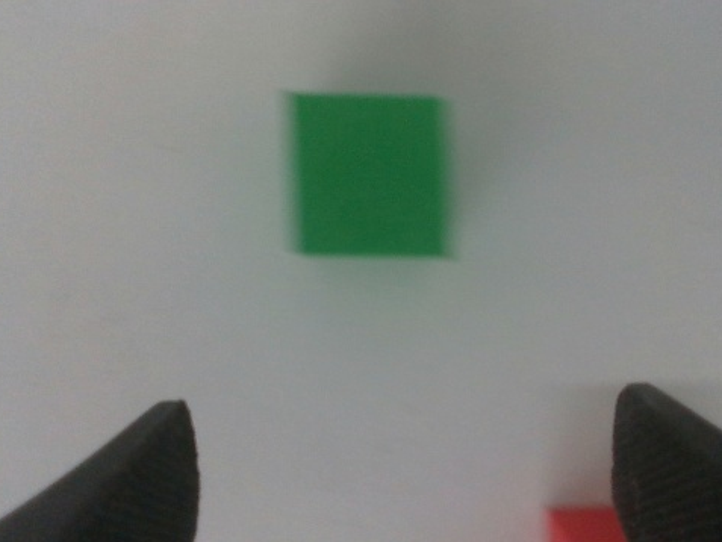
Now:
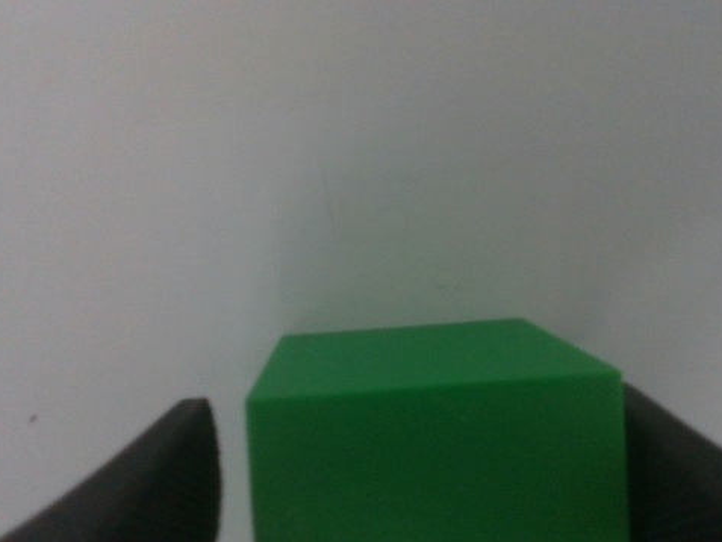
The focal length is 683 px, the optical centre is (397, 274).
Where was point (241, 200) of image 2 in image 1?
[291, 62]
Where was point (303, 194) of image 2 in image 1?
[326, 62]
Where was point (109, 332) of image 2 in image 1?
[211, 130]
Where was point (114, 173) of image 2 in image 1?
[221, 41]
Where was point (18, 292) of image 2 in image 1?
[164, 103]
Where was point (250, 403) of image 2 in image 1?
[294, 123]
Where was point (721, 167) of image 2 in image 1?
[568, 66]
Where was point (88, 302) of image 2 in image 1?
[201, 112]
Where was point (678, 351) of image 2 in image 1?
[535, 171]
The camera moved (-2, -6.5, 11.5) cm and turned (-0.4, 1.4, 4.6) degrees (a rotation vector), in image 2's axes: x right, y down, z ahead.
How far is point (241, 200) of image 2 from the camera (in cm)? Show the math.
Match in image 1: (291, 62)
Lens distortion: small
Without the rotation = (291, 62) rotated by (0.4, -1.4, -4.6) degrees = (257, 66)
Disparity in y = 66 - 200 = -134 px
Pixels from centre = 66 - 274 = -208 px
Depth = (focal length * move down - pixels from centre * move ahead) / disparity = (683 * (-6.5) - (-208) * 11.5) / (-134) = (-4439.5 - (-2392)) / (-134) = -2047.5 / (-134) = 15.3 cm
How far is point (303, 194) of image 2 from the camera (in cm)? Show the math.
Match in image 1: (326, 62)
Lens distortion: small
Without the rotation = (326, 62) rotated by (0.4, -1.4, -4.6) degrees = (292, 63)
Disparity in y = 63 - 194 = -131 px
Pixels from centre = 63 - 274 = -211 px
Depth = (focal length * move down - pixels from centre * move ahead) / disparity = (683 * (-6.5) - (-211) * 11.5) / (-131) = (-4439.5 - (-2426.5)) / (-131) = -2013 / (-131) = 15.4 cm
